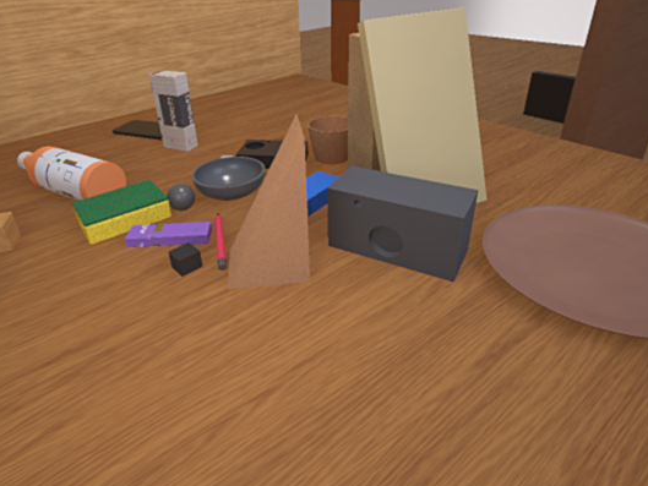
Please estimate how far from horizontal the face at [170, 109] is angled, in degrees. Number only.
90
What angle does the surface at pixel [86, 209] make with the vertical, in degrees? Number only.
89
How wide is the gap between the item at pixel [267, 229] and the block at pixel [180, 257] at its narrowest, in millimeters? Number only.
31
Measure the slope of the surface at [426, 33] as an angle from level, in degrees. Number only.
70
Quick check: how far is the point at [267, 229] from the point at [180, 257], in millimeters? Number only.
119
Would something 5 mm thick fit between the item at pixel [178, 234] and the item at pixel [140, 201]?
yes
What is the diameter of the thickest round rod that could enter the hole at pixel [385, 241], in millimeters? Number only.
41
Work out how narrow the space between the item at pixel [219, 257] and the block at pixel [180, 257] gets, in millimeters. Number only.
18
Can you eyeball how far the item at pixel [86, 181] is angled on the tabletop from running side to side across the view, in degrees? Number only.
29
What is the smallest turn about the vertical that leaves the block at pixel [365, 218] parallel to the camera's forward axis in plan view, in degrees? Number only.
62
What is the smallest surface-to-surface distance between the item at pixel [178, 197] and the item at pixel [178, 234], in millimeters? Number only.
43
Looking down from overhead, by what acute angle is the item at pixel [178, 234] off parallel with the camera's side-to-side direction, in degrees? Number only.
4
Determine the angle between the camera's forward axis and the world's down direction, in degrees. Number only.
56
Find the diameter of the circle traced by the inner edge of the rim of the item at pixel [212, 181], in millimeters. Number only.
103
